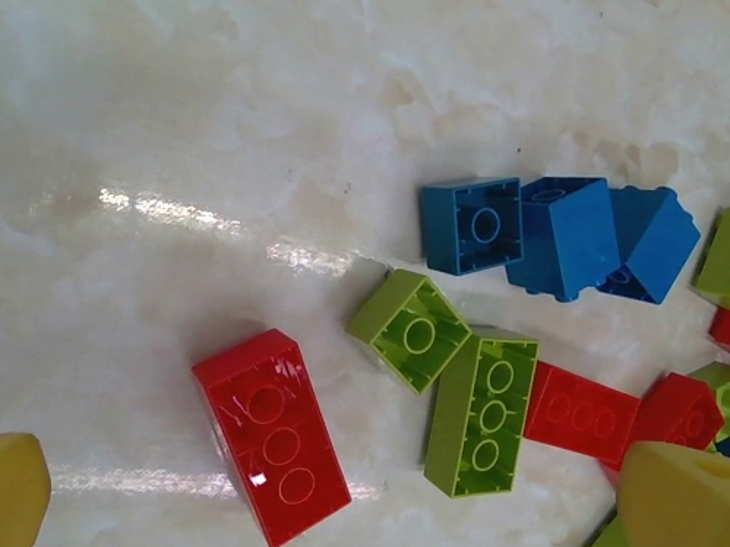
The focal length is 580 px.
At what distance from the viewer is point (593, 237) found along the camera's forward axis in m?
0.228

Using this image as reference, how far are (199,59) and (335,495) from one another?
151 mm

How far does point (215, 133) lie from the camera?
0.181 meters

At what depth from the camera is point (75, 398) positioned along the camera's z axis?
0.173 meters

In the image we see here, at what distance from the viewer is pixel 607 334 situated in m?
0.291

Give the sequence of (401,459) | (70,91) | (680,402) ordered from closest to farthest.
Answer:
(70,91), (401,459), (680,402)

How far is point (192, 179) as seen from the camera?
18.0cm

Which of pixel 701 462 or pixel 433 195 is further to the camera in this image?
pixel 433 195

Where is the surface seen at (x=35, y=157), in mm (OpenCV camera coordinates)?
(-94, -33, 157)

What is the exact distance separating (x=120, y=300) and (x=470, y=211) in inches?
4.89

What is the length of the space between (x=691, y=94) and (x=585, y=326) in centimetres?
12.9

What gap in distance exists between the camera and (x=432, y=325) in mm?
208

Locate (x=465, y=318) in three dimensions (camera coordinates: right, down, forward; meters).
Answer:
(0.042, 0.019, 0.244)

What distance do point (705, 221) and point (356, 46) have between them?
8.78 inches

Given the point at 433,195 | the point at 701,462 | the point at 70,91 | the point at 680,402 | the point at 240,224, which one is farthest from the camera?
the point at 680,402

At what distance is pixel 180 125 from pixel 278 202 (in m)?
0.041

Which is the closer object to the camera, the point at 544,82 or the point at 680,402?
the point at 544,82

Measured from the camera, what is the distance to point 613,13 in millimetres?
259

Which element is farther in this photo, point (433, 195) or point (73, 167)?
point (433, 195)

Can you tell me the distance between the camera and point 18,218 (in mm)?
157

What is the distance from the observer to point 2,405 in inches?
6.43

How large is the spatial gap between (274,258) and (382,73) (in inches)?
3.05

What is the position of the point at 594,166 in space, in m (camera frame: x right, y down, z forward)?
(0.105, -0.049, 0.268)
